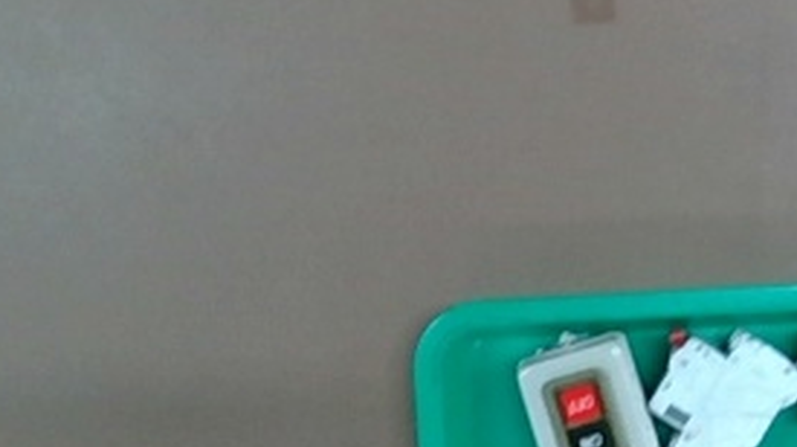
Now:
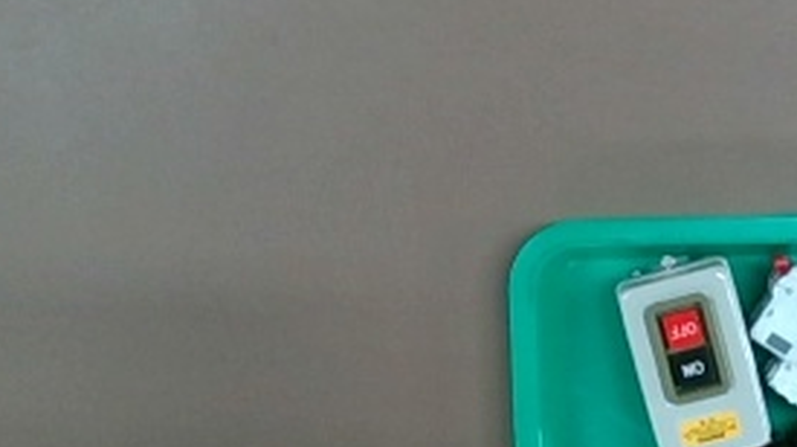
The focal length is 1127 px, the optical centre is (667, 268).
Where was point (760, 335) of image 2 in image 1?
[659, 407]
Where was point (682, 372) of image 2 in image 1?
[580, 446]
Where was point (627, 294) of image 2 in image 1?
[526, 371]
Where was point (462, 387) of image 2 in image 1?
out of view
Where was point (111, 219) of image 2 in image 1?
[31, 313]
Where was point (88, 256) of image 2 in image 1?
[9, 350]
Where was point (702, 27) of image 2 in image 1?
[596, 112]
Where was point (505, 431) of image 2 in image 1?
out of view
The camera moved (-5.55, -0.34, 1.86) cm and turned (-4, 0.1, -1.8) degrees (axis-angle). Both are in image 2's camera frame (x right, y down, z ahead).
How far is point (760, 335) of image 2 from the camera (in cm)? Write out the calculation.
Match in image 1: (659, 407)
Lens distortion: small
Without the rotation = (659, 407) rotated by (4, -0.1, 1.8) degrees = (654, 327)
Shift in x = 654 - 760 = -106 px
Pixels from centre = 654 - 667 = -13 px
Depth = (focal length * move right - pixels from centre * move ahead) / shift = (1127 * (-5.55) - (-13) * 1.86) / (-106) = (-6254.85 - (-24.18)) / (-106) = -6230.67 / (-106) = 58.8 cm
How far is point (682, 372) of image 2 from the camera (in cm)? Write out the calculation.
Match in image 1: (580, 446)
Lens distortion: small
Without the rotation = (580, 446) rotated by (4, -0.1, 1.8) degrees = (574, 363)
Shift in x = 574 - 682 = -108 px
Pixels from centre = 574 - 667 = -93 px
Depth = (focal length * move right - pixels from centre * move ahead) / shift = (1127 * (-5.55) - (-93) * 1.86) / (-108) = (-6254.85 - (-172.98)) / (-108) = -6081.87 / (-108) = 56.3 cm
